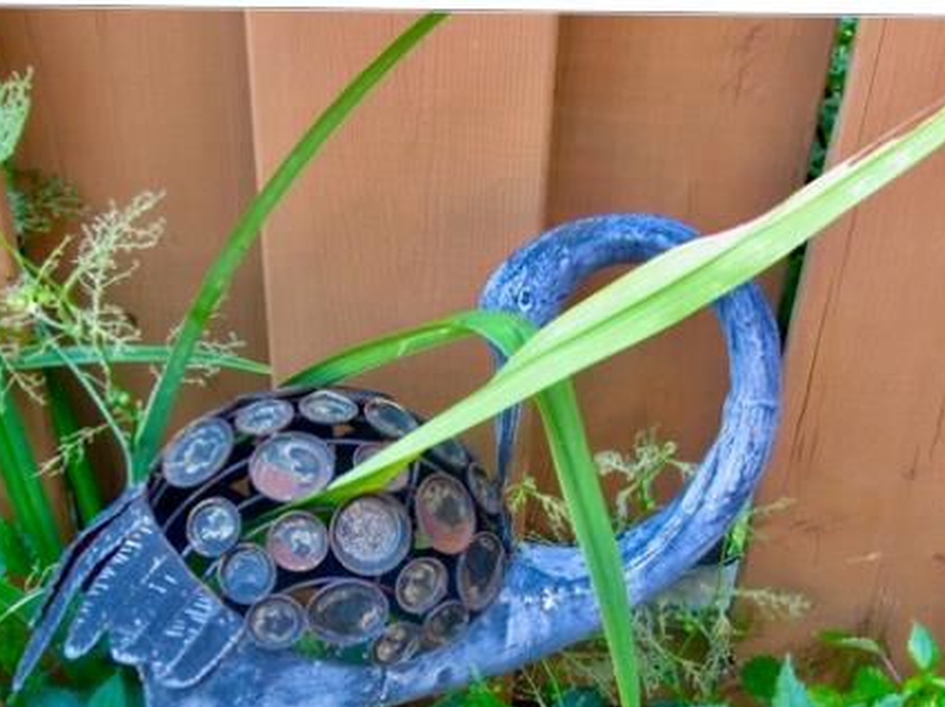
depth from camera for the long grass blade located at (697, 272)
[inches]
26.7 inches
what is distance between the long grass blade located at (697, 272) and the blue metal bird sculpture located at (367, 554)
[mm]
191 millimeters
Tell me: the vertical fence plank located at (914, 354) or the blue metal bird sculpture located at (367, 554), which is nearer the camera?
the blue metal bird sculpture
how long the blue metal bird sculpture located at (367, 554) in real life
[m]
0.357 meters
